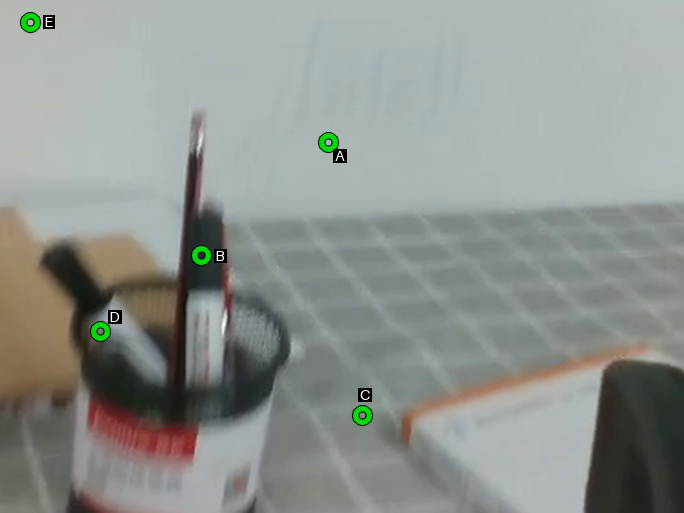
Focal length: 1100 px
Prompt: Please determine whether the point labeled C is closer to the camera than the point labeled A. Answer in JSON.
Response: {"value": true}

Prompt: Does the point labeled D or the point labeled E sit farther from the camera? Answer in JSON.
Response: {"value": "point labeled E"}

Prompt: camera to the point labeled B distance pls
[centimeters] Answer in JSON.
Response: {"value_cm": 42.3}

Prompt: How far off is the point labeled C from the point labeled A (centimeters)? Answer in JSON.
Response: {"value_cm": 25.6}

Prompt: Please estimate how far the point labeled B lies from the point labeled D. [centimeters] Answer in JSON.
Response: {"value_cm": 5.1}

